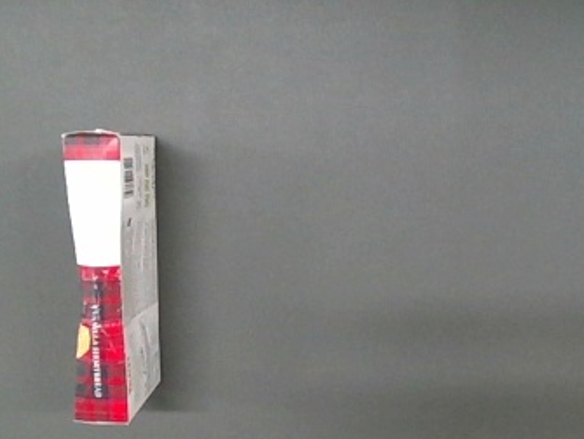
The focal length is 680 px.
(1) Find the distance between point 272,398 and the camera. Roughly is fine.
Solution: It's about 0.55 meters away.
(2) Need depth of point 131,309 from the camera. Roughly is fine.
Solution: It's about 0.47 meters away.
(3) Less than 1.1 meters from the camera: is that where point 400,260 is? Reply YES or NO.
Solution: YES
(4) What distance separates point 300,405 from the camera? Roughly is fine.
Solution: Looks like 0.55 meters.
(5) Where along the depth axis is point 49,418, counting from the camera? Roughly is fine.
Solution: That's 0.56 meters.
(6) Find the depth of point 271,418. Roughly is fine.
Solution: Roughly 0.56 meters.
